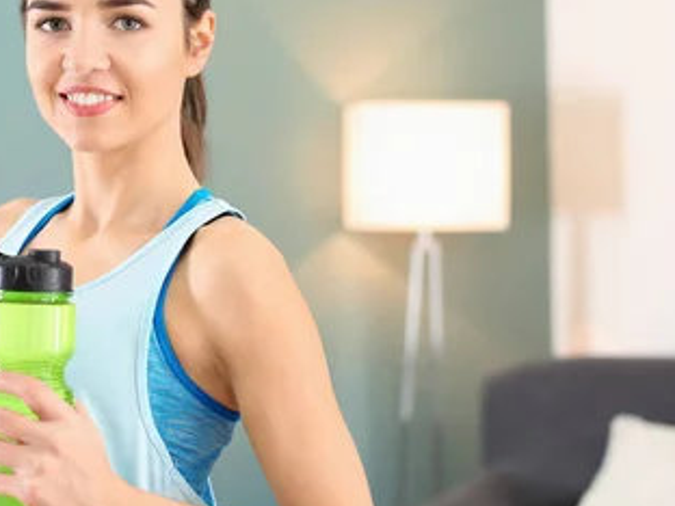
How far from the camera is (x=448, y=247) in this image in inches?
192

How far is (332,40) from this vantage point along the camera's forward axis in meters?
4.63

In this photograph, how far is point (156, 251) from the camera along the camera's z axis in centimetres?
126

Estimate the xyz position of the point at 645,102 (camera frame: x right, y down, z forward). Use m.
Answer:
(0.85, -0.42, 4.82)

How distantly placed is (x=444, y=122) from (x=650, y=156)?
0.76 m

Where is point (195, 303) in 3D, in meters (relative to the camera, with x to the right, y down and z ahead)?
(-0.10, 0.04, 1.24)

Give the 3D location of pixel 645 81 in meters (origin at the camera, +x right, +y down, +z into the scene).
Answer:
(0.85, -0.47, 4.81)

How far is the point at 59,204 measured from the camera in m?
1.46

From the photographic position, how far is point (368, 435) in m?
4.74

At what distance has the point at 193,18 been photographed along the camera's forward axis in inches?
53.1

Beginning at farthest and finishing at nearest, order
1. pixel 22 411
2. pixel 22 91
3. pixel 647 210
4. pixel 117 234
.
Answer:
pixel 647 210 > pixel 22 91 > pixel 117 234 > pixel 22 411

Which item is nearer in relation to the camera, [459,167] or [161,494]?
[161,494]

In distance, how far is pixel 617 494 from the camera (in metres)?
4.12

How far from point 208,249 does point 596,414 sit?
3.25 metres

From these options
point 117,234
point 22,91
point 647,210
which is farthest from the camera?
point 647,210

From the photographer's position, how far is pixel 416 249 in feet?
15.4

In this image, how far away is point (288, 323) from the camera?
123 cm

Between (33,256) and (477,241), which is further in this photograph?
(477,241)

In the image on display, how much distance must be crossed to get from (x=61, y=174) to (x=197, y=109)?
2696mm

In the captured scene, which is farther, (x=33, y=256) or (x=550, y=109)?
(x=550, y=109)

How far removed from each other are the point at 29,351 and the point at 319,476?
0.23 meters

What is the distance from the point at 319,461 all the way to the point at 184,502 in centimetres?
11

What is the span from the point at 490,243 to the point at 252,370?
3.76m
